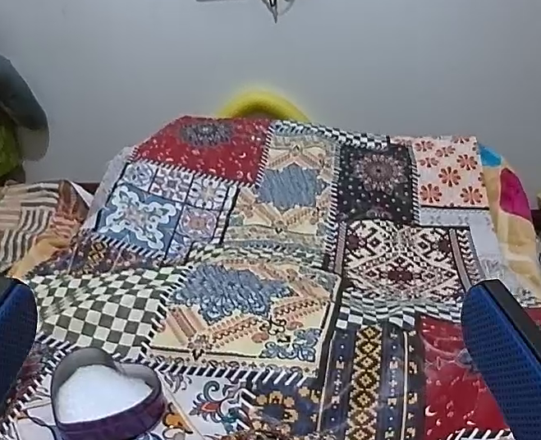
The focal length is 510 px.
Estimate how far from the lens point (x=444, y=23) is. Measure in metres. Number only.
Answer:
1.43
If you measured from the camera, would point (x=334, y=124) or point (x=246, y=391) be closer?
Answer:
point (x=246, y=391)
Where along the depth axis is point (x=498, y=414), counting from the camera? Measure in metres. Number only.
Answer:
0.33
